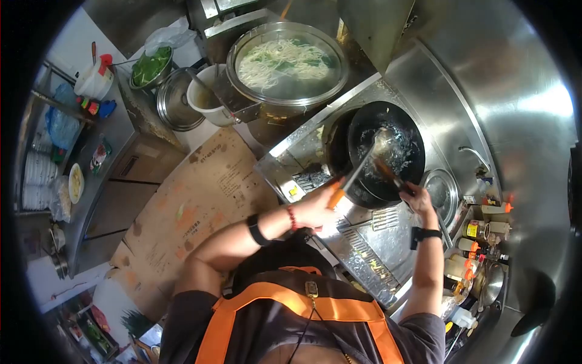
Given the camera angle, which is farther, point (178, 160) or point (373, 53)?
point (178, 160)

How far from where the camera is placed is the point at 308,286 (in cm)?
28.2

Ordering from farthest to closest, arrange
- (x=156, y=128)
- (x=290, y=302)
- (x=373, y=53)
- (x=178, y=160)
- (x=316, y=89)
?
1. (x=178, y=160)
2. (x=156, y=128)
3. (x=316, y=89)
4. (x=373, y=53)
5. (x=290, y=302)

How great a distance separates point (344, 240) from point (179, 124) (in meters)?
1.350

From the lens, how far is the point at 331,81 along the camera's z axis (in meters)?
0.805

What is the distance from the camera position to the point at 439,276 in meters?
0.305

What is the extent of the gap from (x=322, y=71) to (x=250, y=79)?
353 mm

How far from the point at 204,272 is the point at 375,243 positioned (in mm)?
675

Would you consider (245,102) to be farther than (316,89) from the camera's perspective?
No

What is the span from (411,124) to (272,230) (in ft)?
2.185

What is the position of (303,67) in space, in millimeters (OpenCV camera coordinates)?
(26, -597, 773)

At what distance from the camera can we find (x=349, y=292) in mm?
281

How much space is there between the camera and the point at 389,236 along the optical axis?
2.390 ft

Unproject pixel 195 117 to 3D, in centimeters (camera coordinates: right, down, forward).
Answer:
(-82.9, -58.1, 125.6)

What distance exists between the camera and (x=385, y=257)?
0.729 meters

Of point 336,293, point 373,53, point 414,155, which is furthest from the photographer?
point 414,155

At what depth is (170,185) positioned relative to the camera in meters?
1.311

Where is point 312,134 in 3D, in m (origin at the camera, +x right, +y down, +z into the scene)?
(0.055, -0.208, 0.689)

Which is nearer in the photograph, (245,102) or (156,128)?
(245,102)

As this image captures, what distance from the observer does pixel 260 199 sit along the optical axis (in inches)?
55.93

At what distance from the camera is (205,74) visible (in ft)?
3.138

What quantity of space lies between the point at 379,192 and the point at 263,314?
0.588 m

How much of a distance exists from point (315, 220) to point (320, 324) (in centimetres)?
19.3
